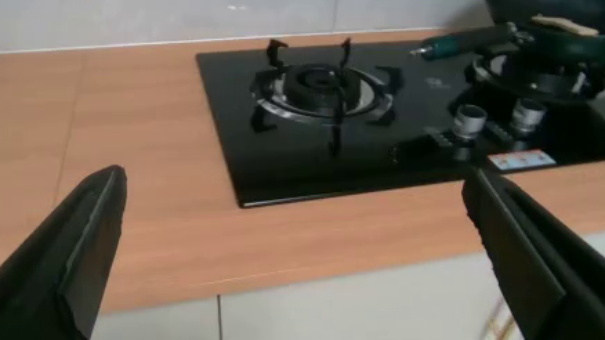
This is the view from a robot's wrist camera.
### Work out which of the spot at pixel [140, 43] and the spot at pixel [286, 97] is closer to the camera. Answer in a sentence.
Looking at the spot at pixel [140, 43] and the spot at pixel [286, 97], the camera sits closer to the spot at pixel [286, 97].

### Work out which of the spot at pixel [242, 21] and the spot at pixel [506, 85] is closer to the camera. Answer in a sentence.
Looking at the spot at pixel [242, 21] and the spot at pixel [506, 85], the camera sits closer to the spot at pixel [506, 85].

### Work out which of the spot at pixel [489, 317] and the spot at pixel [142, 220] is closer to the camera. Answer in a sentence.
Looking at the spot at pixel [489, 317] and the spot at pixel [142, 220], the camera sits closer to the spot at pixel [142, 220].

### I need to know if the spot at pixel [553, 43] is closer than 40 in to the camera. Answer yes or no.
yes

